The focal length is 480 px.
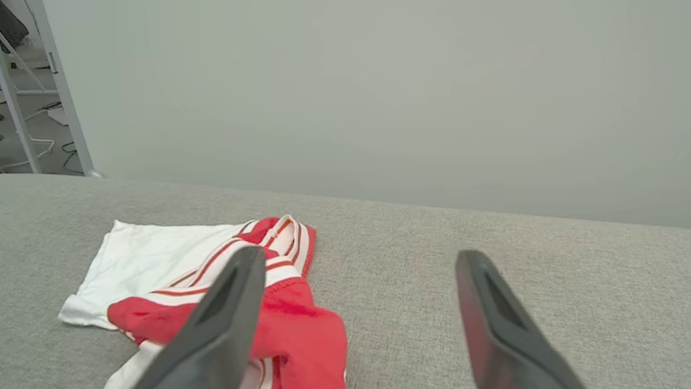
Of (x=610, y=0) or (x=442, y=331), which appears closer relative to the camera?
(x=442, y=331)

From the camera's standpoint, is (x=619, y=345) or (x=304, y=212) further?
(x=304, y=212)

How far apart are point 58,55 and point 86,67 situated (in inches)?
2.09

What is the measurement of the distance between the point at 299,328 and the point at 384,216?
24.0 centimetres

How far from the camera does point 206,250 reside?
0.373m

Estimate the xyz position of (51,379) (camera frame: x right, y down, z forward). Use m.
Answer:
(-0.170, 0.107, 0.269)

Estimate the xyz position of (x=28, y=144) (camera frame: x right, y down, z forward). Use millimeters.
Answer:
(-949, -150, 1428)

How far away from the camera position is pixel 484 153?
2.105 feet

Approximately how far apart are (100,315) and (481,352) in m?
0.295

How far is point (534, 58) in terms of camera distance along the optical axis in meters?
0.575

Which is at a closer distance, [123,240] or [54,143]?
[123,240]

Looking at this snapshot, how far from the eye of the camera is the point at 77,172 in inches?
59.90

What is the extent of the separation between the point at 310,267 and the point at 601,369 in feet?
0.660

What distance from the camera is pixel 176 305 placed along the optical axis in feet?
0.866

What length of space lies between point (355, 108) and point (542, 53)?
0.243 metres

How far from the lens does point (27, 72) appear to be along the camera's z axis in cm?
235.3

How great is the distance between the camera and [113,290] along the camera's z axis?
0.333 metres

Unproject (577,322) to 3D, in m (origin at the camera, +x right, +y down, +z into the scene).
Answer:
(0.147, 0.081, 0.300)

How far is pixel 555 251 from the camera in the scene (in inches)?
15.23

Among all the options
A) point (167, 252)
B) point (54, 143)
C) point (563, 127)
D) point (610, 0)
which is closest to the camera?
point (167, 252)

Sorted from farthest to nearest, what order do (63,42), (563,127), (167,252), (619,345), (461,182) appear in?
(63,42) > (461,182) > (563,127) > (167,252) > (619,345)

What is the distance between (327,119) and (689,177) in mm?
464

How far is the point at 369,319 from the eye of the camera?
0.306 m
